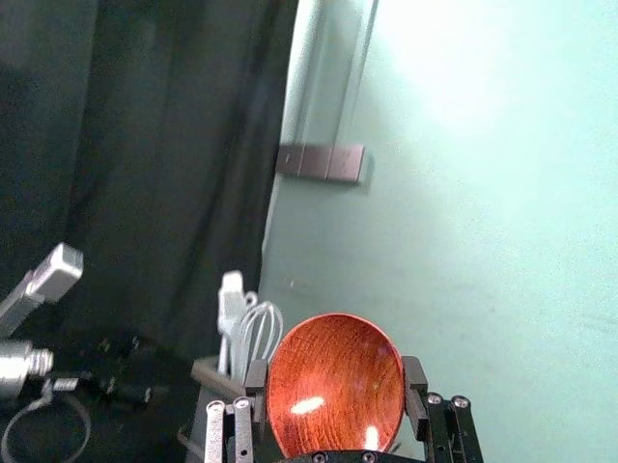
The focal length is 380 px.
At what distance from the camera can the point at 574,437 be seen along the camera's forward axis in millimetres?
678

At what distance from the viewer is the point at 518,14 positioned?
765mm

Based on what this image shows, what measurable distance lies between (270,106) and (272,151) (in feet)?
0.404

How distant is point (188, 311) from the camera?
3.248ft

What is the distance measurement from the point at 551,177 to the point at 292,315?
68.2 centimetres

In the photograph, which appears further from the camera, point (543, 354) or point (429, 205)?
point (429, 205)

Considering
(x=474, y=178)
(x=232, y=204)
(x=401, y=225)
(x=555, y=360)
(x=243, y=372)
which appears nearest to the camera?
(x=243, y=372)

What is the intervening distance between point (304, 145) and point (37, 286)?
2.449 feet

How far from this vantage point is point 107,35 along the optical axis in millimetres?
754

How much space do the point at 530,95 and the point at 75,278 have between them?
829 mm

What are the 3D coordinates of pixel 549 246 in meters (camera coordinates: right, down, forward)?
(0.458, 0.026, 0.715)

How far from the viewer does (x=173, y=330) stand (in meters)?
0.971

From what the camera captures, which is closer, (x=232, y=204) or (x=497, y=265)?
(x=497, y=265)

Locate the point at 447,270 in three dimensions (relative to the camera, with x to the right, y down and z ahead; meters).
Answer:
(0.299, 0.082, 0.816)

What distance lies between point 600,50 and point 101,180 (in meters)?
1.002

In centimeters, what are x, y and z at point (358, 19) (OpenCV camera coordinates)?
(13.0, -54.8, 97.1)

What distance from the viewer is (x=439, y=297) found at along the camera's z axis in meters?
0.821

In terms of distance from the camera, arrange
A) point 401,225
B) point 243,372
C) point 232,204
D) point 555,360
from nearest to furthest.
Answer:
point 243,372
point 555,360
point 401,225
point 232,204

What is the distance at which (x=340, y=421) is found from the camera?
160 mm

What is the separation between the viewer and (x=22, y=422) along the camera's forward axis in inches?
18.99

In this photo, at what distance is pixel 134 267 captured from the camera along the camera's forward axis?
878mm

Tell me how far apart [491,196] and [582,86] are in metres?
0.251
